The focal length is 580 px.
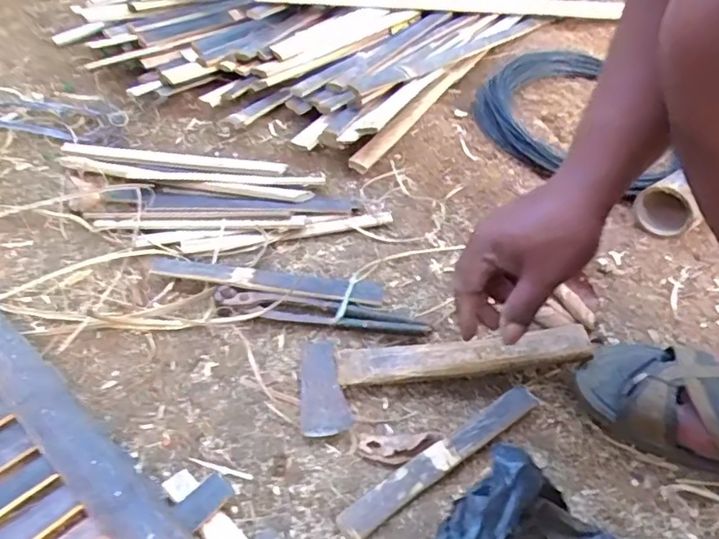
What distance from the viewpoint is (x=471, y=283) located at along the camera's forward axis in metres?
0.443

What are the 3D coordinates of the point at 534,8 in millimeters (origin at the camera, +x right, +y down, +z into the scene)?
(388, -582, 1303)

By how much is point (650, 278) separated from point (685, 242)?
0.091 meters

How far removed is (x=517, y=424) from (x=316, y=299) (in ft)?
0.742

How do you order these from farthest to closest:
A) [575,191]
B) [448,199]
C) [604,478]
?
1. [448,199]
2. [604,478]
3. [575,191]

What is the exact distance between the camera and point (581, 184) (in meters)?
0.404

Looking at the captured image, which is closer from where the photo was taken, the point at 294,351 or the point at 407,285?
the point at 294,351

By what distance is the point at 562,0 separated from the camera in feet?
4.426

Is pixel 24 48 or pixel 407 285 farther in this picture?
pixel 24 48

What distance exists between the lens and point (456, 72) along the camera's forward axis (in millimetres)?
946

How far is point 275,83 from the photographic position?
84.3 cm

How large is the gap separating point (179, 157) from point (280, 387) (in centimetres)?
39.6

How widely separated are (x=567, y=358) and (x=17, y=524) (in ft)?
1.534

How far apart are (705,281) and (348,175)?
43.8 cm

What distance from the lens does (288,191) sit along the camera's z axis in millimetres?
701

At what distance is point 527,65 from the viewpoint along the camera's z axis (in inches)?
36.08

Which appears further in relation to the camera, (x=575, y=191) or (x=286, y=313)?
(x=286, y=313)

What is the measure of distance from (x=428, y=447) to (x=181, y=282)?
302 millimetres

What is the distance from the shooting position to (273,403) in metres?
0.526

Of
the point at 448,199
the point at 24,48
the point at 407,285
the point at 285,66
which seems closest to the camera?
the point at 407,285

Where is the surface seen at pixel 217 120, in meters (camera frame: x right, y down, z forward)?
(-0.206, -0.216, 0.841)

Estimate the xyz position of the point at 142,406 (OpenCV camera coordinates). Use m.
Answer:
(-0.197, 0.124, 0.527)

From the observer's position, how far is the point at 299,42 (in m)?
0.876
